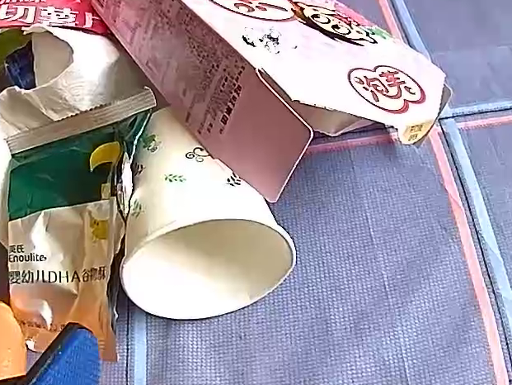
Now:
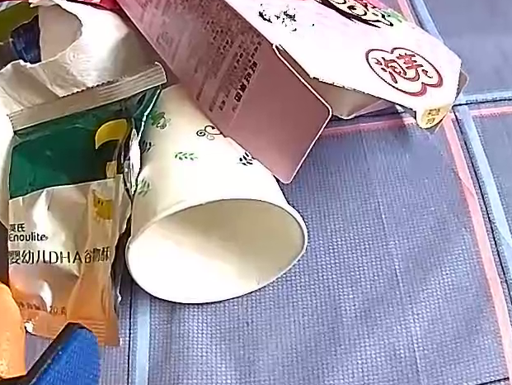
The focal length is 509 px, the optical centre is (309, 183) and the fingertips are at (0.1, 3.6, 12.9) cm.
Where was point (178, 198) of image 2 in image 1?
[169, 219]
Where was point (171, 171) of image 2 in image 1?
[162, 193]
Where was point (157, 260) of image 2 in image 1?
[151, 279]
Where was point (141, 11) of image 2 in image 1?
[131, 35]
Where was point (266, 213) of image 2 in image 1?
[254, 232]
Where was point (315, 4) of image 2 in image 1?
[299, 25]
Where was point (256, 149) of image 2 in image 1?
[243, 169]
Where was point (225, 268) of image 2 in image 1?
[217, 286]
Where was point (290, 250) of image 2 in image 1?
[280, 267]
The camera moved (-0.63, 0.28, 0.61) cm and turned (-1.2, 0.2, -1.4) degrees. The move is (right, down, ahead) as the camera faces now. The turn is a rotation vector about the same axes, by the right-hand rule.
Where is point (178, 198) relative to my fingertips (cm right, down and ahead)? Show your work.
In image 1: (169, 219)
Lens distortion: too large to triangulate
Depth: about 17.4 cm
Right of the camera = (x - centre x) * depth / focal length = (178 - 309) * 17.4 / 509 = -4.5 cm
Down from the camera = (y - centre y) * depth / focal length = (198 - 183) * 17.4 / 509 = 0.5 cm
From the fingertips = (right, down, depth) - fingertips = (-4.5, 0.5, 17.4) - (0.1, 3.6, 12.9) = (-4.6, -3.1, 4.5) cm
Between the fingers? no
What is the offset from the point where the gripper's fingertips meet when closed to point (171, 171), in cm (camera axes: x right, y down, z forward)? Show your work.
In image 1: (162, 193)
Lens distortion: too large to triangulate
Depth: about 18.4 cm
Right of the camera = (x - centre x) * depth / focal length = (171 - 309) * 18.4 / 509 = -5.0 cm
Down from the camera = (y - centre y) * depth / focal length = (171 - 183) * 18.4 / 509 = -0.4 cm
From the fingertips = (right, down, depth) - fingertips = (-5.0, -0.4, 18.4) - (0.1, 3.6, 12.9) = (-5.1, -4.0, 5.5) cm
Between the fingers? no
